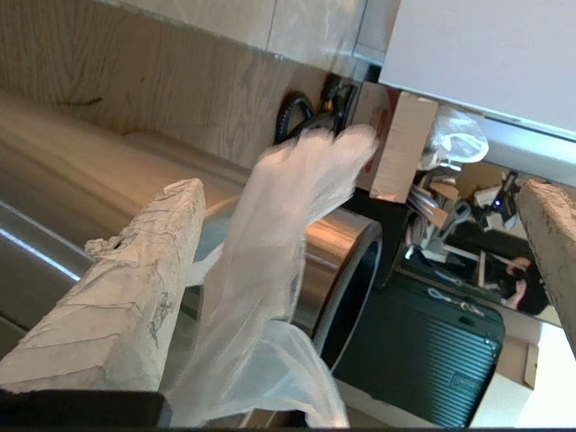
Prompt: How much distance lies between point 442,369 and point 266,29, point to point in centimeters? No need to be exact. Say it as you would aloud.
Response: one hundred twenty-four centimetres

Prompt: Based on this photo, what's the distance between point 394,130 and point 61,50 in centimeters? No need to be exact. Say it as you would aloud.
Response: eighty-nine centimetres

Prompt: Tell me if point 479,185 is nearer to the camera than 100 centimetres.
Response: no

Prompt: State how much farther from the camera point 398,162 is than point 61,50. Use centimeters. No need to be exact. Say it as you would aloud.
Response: seventy-five centimetres

